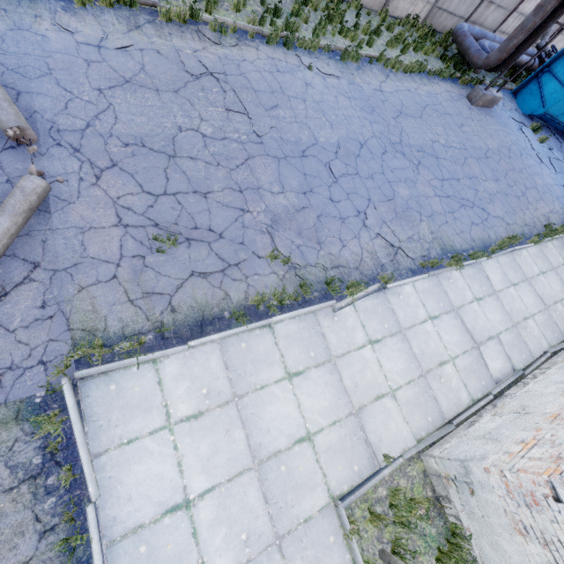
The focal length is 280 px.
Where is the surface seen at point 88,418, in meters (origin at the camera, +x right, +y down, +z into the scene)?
(-2.60, 1.83, 3.79)

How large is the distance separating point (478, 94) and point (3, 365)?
18.3 meters

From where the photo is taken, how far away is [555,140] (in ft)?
51.0

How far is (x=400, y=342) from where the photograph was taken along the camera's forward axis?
6.21 meters

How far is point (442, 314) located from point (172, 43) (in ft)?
32.1

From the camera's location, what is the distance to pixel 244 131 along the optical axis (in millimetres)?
7004

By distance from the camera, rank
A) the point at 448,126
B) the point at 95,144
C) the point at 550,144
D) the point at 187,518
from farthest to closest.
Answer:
the point at 550,144
the point at 448,126
the point at 95,144
the point at 187,518

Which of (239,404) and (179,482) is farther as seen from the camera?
(239,404)

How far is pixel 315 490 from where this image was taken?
445 cm

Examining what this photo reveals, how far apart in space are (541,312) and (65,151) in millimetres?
12827

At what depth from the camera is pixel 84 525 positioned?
11.1 feet

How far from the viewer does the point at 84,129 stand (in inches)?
214

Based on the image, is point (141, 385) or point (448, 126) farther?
point (448, 126)

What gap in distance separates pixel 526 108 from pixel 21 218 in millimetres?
21881

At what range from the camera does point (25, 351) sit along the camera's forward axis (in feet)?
12.5

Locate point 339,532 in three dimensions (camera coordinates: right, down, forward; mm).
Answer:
(888, 3855, 4336)

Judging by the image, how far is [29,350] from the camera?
384cm

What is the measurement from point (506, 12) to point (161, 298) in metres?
23.9

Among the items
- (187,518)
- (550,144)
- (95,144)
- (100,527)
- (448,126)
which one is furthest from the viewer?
(550,144)

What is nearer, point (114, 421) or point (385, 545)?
point (114, 421)

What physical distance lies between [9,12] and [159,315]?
285 inches

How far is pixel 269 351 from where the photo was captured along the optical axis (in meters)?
5.05

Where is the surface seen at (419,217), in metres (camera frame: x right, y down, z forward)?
(4.01, -1.90, 8.26)
